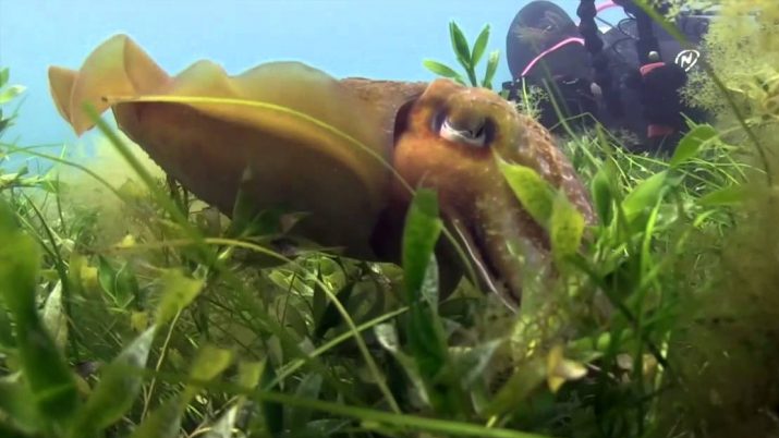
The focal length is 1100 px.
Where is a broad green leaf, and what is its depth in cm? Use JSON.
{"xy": [424, 293], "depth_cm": 61.2}
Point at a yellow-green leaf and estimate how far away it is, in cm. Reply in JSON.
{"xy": [566, 228], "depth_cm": 62.2}
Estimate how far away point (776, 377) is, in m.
0.608
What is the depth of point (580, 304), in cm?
63.2
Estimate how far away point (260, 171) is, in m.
0.791
